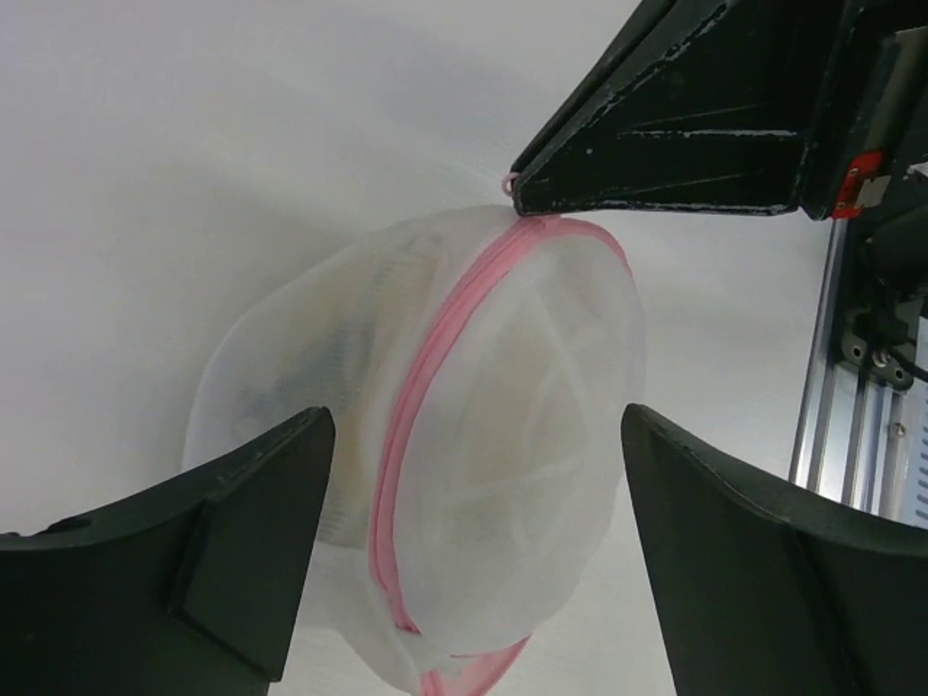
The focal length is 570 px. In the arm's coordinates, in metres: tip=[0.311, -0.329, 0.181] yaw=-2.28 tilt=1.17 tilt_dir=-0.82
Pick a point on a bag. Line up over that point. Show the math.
Bag: pixel (469, 341)
Going straight down, the gripper lands at: (454, 434)
Gap right in the image ≈ 0.001 m
Gap up in the image ≈ 0.026 m
Image right, in the arm's axes = (cos(yaw), sin(yaw)) = (cos(-2.28), sin(-2.28)) = (-0.651, -0.759)
Image up, in the arm's axes = (-sin(yaw), cos(yaw)) = (0.759, -0.651)
Move = gap right · image right + gap up · image up = 0.001 · (-0.651, -0.759) + 0.026 · (0.759, -0.651) = (0.019, -0.018) m
Goal = tip + move = (0.311, -0.329) + (0.019, -0.018) = (0.330, -0.347) m
Distance to move = √(0.019² + (-0.018)²) = 0.026 m
Lined up already (within 0.02 m)? 0.026 ≥ 0.02, so no
